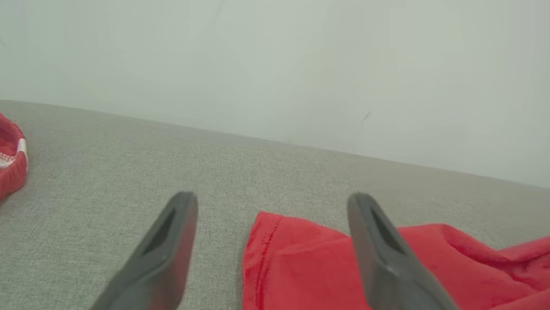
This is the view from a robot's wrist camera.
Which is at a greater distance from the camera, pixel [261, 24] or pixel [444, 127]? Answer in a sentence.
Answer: It's pixel [444, 127].
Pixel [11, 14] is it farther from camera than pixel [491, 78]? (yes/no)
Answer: no
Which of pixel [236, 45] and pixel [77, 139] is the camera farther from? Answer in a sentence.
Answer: Pixel [236, 45] is more distant.
